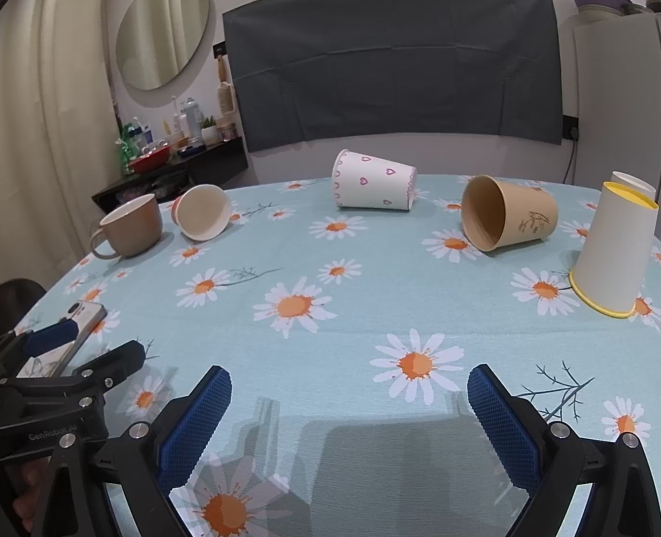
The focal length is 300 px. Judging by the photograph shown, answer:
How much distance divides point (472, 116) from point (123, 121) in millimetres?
1506

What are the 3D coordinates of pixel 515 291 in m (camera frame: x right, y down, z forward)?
(0.143, 0.016, 0.196)

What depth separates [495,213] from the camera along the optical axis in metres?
0.264

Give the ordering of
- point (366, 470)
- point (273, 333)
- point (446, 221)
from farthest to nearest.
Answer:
point (446, 221) → point (273, 333) → point (366, 470)

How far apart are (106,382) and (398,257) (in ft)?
0.792

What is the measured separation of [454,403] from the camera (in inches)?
5.25

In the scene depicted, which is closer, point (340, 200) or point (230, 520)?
point (230, 520)

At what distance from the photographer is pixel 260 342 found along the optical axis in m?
0.195

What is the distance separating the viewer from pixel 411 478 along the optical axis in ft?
0.342

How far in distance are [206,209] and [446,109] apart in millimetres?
819

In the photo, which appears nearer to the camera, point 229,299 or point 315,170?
point 229,299

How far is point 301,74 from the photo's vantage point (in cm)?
84.8

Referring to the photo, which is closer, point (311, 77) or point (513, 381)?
point (513, 381)

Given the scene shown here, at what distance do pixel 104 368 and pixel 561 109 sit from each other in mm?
1209

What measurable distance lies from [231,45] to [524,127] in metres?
1.074

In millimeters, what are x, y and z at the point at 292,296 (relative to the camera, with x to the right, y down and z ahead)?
(-30, 22, 234)

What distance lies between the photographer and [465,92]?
2.461 feet

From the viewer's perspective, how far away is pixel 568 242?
0.243 m

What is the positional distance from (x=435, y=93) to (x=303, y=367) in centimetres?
93.9

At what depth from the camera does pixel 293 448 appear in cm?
12.7

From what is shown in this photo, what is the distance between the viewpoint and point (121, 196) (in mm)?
996

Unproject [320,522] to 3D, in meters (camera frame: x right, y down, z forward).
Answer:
(-0.006, 0.109, 0.092)

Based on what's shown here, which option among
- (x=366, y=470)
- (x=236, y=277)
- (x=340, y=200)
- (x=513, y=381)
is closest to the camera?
(x=366, y=470)
